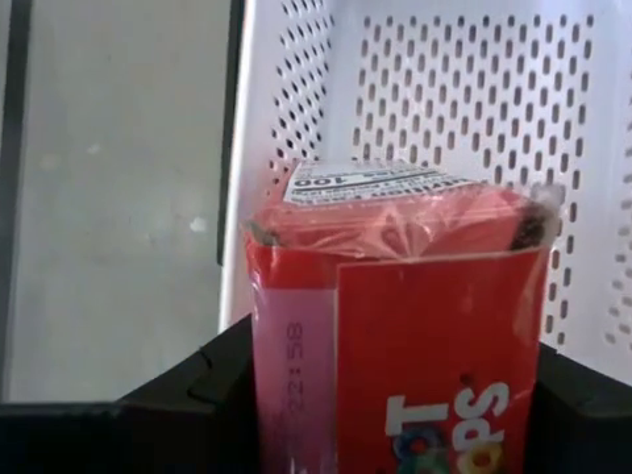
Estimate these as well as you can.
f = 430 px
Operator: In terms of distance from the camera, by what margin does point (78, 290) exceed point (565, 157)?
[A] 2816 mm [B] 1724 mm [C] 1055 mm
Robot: [C]
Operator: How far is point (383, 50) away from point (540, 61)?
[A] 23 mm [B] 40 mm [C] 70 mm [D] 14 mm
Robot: [C]
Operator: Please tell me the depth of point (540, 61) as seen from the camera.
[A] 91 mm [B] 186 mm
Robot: [B]
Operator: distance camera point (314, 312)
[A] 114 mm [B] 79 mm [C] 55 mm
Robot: [C]
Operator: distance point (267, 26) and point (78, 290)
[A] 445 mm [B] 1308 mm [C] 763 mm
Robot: [B]
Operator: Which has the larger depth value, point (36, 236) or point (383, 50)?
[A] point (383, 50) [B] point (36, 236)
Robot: [B]
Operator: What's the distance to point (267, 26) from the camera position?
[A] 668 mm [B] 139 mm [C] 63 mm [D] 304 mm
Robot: [B]
